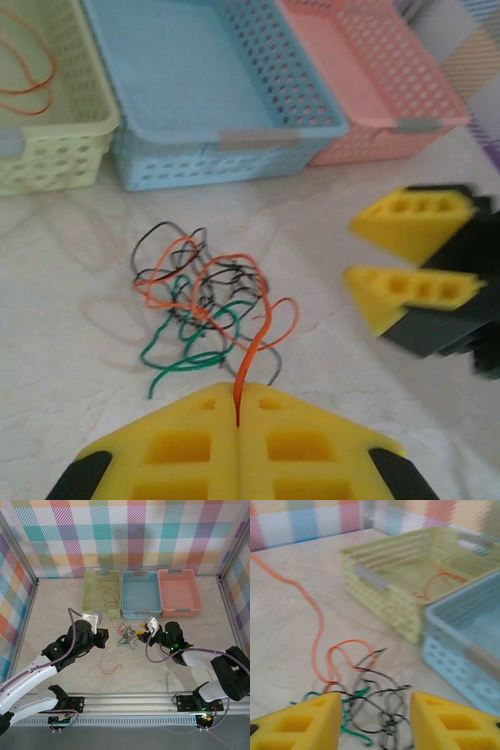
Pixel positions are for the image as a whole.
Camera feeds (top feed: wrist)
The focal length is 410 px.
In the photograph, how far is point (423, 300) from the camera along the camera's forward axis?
20.0cm

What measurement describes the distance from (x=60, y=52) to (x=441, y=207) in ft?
1.127

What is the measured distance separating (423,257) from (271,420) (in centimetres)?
21.5

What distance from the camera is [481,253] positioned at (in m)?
0.241

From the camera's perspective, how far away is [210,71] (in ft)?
1.528

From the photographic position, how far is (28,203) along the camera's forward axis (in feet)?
1.018

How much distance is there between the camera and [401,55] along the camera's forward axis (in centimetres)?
55.4

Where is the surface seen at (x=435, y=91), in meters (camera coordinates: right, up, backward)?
(0.234, 0.202, -0.525)

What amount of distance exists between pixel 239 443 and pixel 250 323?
0.911 ft

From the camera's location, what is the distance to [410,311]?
0.650 feet

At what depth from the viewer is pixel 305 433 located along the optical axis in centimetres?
7.2

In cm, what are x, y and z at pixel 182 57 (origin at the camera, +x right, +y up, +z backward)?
(-7.6, 21.7, -45.9)

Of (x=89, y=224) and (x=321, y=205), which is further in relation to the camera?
(x=321, y=205)

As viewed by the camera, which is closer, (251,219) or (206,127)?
(251,219)

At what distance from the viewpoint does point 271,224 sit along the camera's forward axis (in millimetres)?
401

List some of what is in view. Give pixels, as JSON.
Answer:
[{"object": "orange cable", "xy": [245, 370]}]

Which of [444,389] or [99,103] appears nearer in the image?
[99,103]

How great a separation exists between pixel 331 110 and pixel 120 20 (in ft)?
0.842
